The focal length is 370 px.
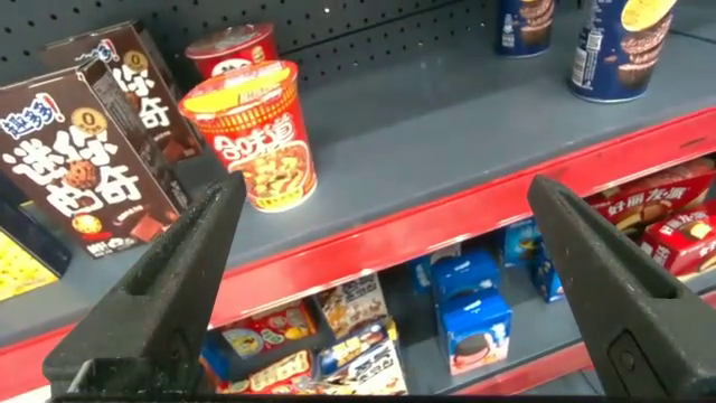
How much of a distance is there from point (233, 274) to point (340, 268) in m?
0.084

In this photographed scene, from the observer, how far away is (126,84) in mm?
355

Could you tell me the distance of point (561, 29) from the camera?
50.1cm

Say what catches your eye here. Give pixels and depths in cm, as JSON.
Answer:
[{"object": "noodle cup", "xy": [252, 133], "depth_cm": 26.0}, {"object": "shelf", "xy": [449, 123], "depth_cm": 38.0}, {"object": "brown cookie box", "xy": [77, 157], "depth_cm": 26.2}]

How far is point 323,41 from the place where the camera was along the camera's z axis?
19.04 inches

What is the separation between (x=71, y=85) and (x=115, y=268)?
15.2 cm

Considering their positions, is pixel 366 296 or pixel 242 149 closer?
pixel 242 149

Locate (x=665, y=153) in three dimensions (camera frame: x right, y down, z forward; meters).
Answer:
(0.276, -0.048, 0.330)

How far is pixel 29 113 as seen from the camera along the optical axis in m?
0.239

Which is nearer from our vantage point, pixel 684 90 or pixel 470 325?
pixel 684 90

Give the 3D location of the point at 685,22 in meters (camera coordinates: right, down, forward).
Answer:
(0.401, -0.226, 0.452)

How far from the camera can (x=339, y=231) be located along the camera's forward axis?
0.297 m

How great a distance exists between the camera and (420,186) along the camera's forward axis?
31.2 cm

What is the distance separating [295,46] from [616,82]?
1.176ft

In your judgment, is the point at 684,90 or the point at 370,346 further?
the point at 370,346

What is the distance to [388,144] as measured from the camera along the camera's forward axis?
36.9 centimetres

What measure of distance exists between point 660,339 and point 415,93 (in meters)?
0.406

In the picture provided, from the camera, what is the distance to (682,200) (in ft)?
2.127
